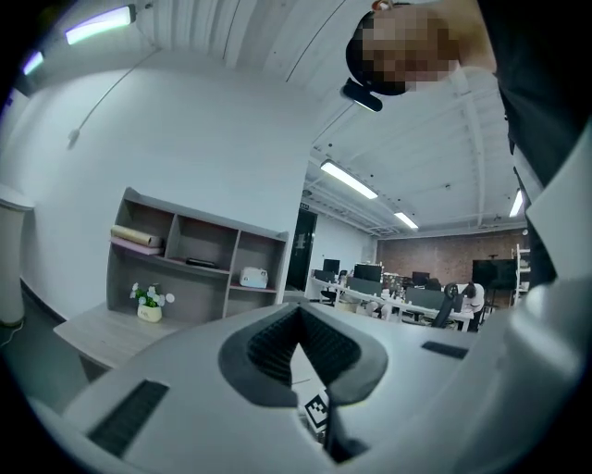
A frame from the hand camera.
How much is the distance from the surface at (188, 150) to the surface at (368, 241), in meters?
The distance is about 4.86 m.

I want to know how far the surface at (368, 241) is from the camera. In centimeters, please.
434 cm, roughly.

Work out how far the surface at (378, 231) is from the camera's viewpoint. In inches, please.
Approximately 163 in.

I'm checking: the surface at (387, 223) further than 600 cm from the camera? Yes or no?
No.

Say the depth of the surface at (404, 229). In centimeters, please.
It's 368 cm away.

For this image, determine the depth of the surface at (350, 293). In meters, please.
The camera is 2.18 m from the surface at (350, 293).

